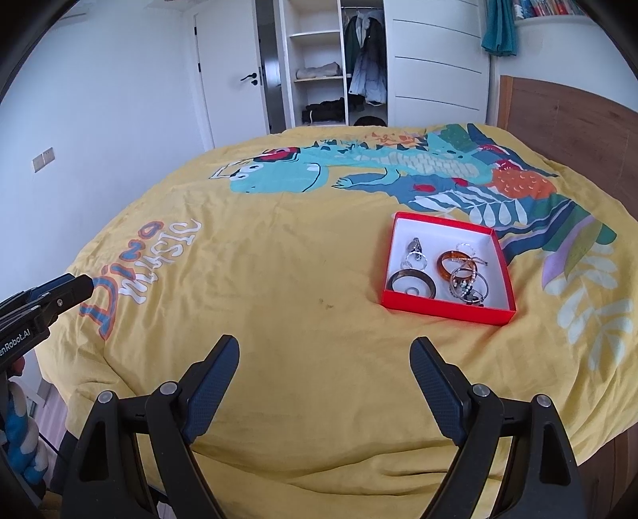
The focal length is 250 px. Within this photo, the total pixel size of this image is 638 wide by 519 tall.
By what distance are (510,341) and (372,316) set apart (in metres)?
0.21

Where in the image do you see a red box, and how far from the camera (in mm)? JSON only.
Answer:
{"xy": [447, 310], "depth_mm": 300}

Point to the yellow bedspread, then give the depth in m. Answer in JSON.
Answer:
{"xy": [279, 319], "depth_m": 0.334}

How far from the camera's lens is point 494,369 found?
242mm

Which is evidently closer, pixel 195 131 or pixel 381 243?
pixel 381 243

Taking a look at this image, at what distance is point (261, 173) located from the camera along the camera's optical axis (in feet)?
2.50

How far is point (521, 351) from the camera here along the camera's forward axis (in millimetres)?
246

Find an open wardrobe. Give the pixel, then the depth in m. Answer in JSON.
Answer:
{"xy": [339, 68], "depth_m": 1.319}

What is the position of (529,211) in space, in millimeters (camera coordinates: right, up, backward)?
(528, 158, -456)

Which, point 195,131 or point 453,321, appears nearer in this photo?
point 453,321

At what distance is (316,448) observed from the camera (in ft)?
0.68

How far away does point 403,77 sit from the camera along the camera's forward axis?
1.16 m

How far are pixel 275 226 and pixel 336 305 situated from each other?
0.814 feet

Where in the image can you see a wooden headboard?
(578, 132)

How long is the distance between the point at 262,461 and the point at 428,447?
0.18 m

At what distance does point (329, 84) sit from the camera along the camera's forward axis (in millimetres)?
1526

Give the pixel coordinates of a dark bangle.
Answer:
(411, 282)

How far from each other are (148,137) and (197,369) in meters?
2.27

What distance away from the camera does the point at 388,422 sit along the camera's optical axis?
0.723 feet

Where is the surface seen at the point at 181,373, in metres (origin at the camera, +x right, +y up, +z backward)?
(-0.190, -0.134, -0.266)

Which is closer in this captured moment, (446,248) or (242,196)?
(446,248)

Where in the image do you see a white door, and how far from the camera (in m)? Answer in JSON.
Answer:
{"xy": [227, 80], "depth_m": 1.547}

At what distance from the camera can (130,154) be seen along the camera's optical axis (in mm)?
1293
